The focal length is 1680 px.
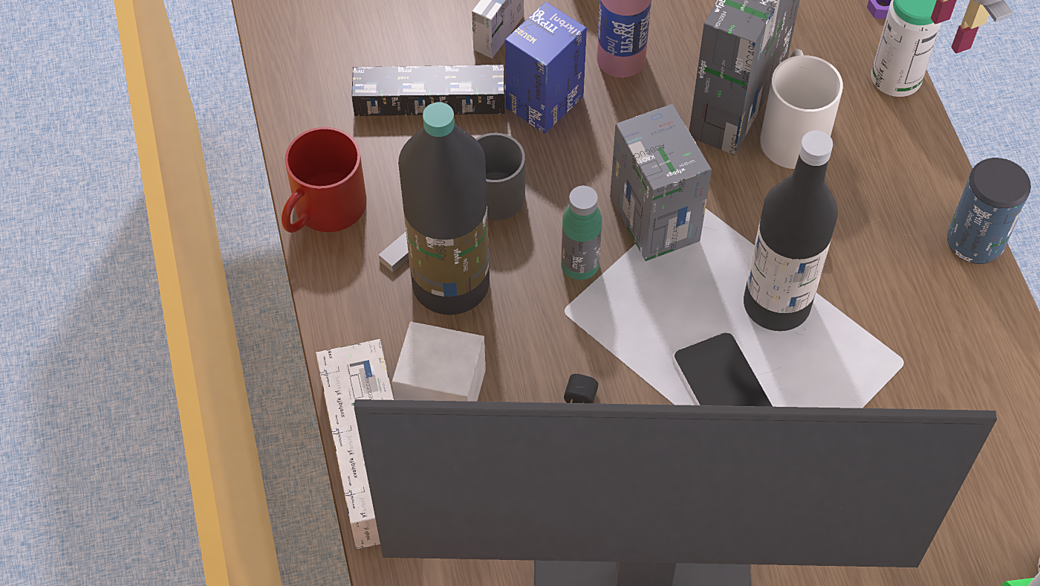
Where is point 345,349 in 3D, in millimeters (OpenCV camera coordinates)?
(-184, 60, 1776)

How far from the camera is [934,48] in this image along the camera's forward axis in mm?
2862

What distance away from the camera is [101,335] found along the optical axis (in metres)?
2.58

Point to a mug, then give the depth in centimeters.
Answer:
(800, 91), 197.4 centimeters

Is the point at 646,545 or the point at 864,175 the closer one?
the point at 646,545

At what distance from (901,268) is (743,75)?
0.28 m

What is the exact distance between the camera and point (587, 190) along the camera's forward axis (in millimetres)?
1799

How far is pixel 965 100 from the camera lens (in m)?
2.81

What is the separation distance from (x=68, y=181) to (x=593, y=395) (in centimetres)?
126.7

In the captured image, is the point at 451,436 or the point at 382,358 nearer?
the point at 451,436

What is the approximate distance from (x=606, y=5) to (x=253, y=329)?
0.90 meters

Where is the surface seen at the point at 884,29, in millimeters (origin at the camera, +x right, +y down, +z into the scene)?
(425, -307, 1963)

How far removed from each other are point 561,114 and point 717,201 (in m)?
0.22

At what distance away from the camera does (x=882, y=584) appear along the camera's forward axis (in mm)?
1712

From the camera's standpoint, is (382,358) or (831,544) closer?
(831,544)

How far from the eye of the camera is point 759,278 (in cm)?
179.9

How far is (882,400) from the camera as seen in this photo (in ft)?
5.97

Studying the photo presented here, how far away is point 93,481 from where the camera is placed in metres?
2.46
